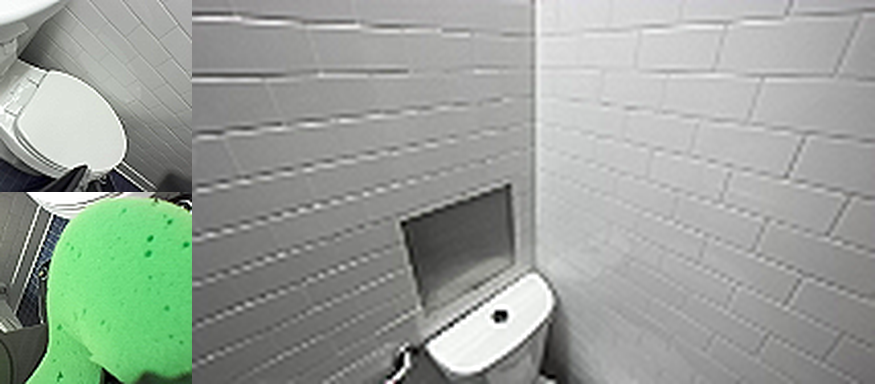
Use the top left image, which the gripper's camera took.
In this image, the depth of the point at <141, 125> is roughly 88 cm.
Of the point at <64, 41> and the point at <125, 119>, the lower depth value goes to the point at <64, 41>.
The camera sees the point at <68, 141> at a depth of 63 cm.
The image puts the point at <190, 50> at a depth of 56 cm.
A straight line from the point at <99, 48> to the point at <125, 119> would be 39 cm long.
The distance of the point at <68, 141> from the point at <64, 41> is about 38 cm.
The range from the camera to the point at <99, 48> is 68 cm.
